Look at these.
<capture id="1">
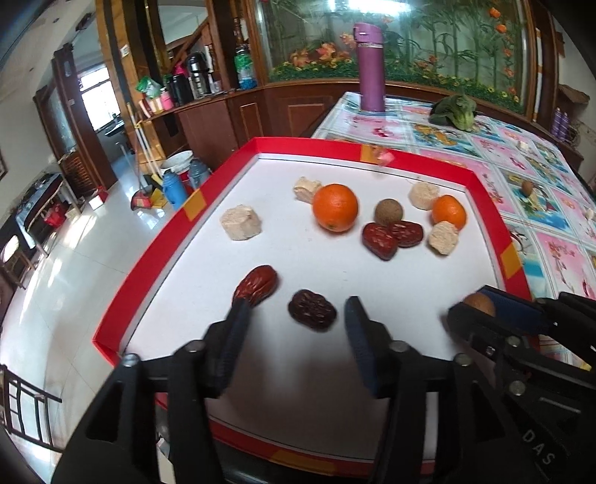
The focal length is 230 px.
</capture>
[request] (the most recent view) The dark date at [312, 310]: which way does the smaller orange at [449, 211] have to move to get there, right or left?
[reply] left
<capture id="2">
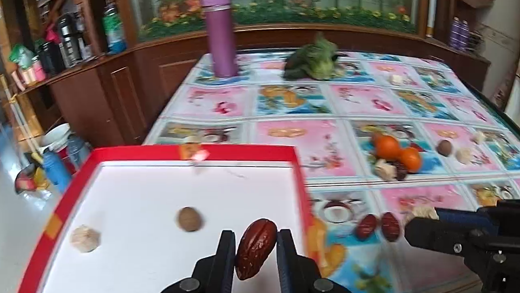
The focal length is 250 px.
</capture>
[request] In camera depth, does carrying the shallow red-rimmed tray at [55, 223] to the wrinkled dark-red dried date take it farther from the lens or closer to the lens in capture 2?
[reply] closer
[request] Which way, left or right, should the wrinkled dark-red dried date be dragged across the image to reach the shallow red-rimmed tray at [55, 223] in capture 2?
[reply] left
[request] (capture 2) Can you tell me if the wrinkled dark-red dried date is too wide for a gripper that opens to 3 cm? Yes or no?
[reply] No
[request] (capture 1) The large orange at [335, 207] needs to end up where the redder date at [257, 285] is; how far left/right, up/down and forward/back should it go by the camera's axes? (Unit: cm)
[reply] left: 4.8, then down: 4.8, then back: 2.0
